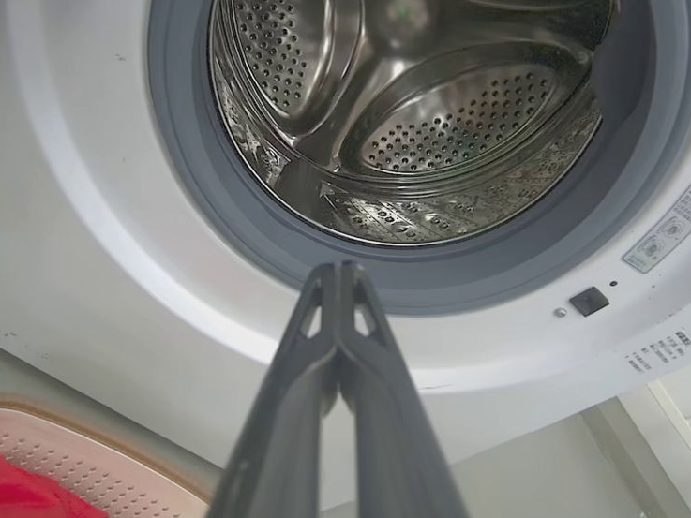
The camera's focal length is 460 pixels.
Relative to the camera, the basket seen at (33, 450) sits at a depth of 38.5 cm.
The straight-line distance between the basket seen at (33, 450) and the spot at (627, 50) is 53.9 cm.
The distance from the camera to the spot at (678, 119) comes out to 27.2 cm.
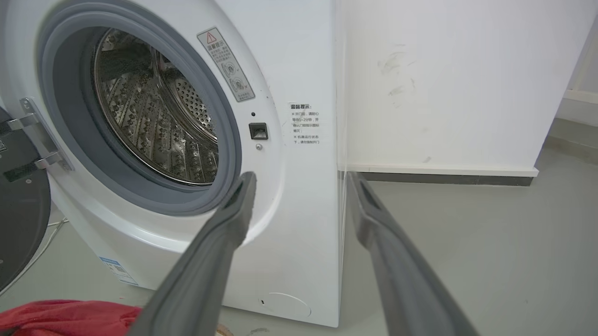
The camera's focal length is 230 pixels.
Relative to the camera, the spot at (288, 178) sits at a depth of 30.1 cm.
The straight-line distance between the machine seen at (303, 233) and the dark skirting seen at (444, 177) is 77.4 cm.
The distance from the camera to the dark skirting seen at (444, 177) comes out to 88.4 cm.
